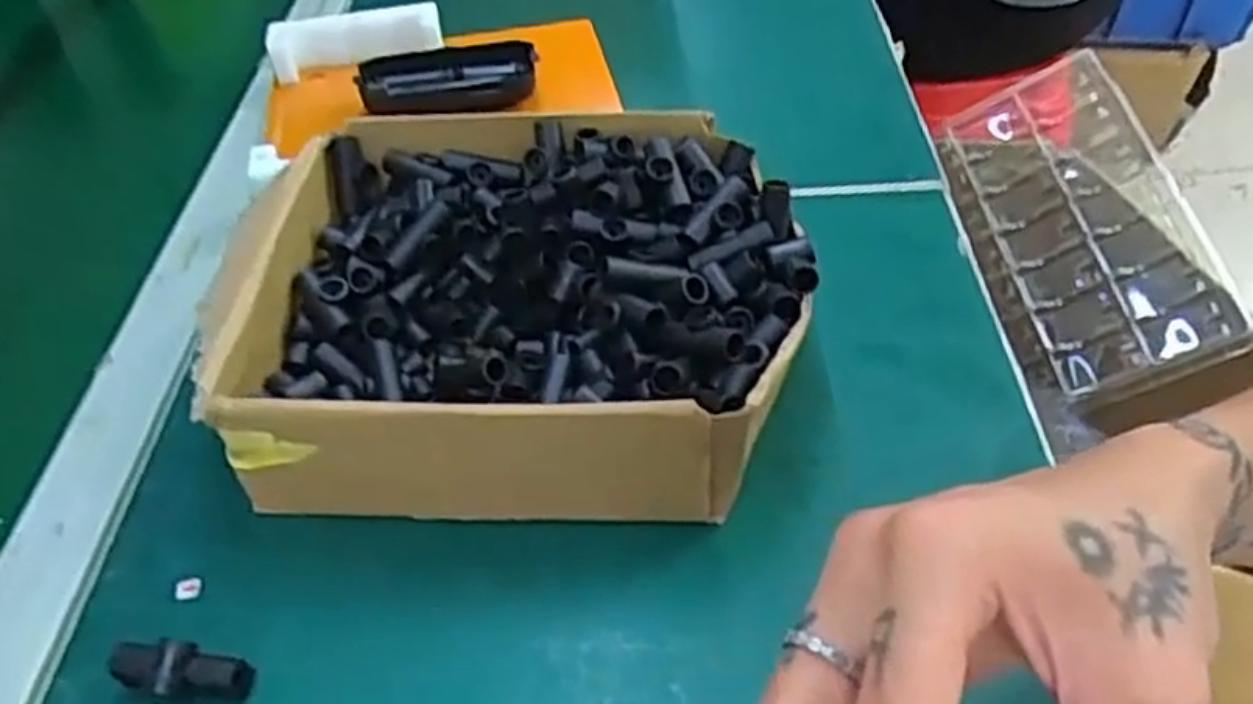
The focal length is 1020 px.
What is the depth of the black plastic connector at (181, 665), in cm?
37.2
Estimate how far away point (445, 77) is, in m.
0.65
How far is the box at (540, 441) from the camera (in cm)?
47.4
